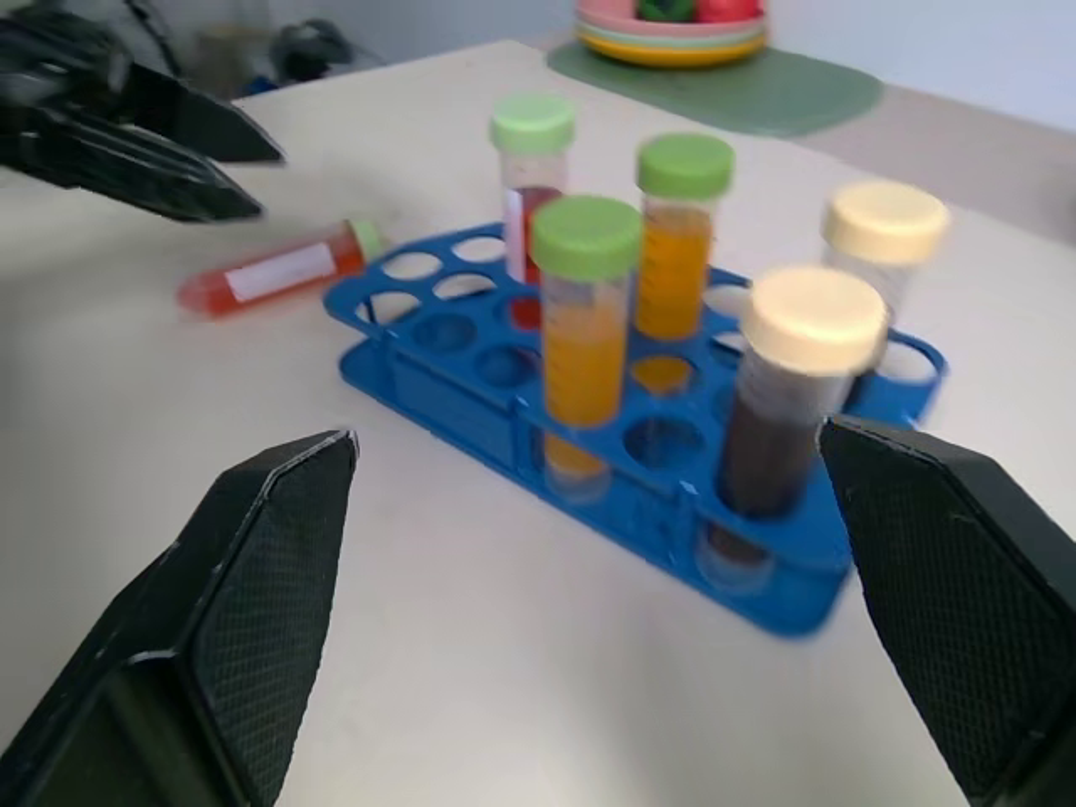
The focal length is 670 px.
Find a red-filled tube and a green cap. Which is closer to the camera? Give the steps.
Red-filled tube: at (219, 293), depth ≈ 35.1 cm
Green cap: at (584, 236), depth ≈ 19.3 cm
Depths: 19.3 < 35.1
Closer to the camera: green cap
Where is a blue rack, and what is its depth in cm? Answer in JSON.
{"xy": [449, 365], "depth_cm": 26.2}
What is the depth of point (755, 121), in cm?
54.4
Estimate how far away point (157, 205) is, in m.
0.24
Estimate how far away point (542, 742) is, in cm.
19.7
